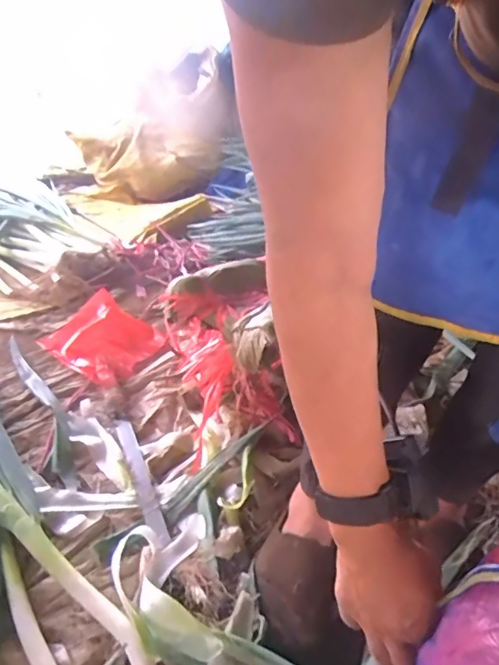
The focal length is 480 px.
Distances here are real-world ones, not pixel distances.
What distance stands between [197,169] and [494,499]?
1.82 metres

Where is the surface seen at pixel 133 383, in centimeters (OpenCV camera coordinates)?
(-22.7, 10.0, 93.9)

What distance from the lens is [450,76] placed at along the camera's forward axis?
0.37 m

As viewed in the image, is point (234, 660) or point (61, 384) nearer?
point (234, 660)

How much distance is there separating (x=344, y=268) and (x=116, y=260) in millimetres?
1080

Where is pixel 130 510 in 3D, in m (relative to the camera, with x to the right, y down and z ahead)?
(-0.174, 0.261, 0.698)

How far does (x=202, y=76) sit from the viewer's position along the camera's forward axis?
192.1 cm

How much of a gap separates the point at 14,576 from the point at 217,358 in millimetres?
417

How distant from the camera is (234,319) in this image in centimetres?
72.6

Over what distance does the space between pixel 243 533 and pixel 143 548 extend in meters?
0.14

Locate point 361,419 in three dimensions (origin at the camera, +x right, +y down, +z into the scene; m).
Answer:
(0.081, 0.063, 0.348)

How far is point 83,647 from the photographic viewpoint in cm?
55.0

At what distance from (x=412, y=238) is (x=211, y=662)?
0.48 m

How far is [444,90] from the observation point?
38.2 centimetres

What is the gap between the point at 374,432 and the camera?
1.157 feet

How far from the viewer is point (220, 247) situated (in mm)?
1401

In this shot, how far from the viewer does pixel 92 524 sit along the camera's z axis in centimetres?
67.9

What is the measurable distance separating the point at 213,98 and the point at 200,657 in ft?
6.81

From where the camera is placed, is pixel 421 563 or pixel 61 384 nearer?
pixel 421 563

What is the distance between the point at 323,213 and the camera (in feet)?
0.91

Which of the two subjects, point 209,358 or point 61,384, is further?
point 61,384

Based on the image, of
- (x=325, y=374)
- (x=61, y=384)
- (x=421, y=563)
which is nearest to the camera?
(x=325, y=374)

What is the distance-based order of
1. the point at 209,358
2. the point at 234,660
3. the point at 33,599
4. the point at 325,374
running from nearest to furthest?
the point at 325,374
the point at 234,660
the point at 33,599
the point at 209,358
